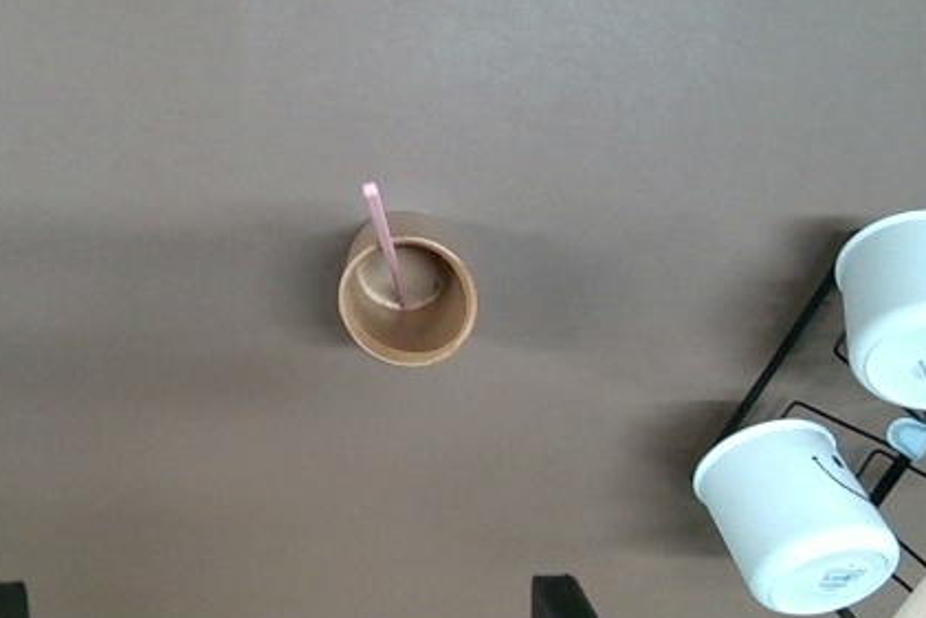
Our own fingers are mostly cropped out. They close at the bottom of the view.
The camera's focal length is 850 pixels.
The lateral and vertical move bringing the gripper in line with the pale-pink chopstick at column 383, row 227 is 40 mm right and 50 mm up.
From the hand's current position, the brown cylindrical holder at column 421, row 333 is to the right.
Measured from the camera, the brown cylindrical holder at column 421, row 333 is 558 mm away.
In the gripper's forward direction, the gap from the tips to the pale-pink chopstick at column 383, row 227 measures 373 mm.
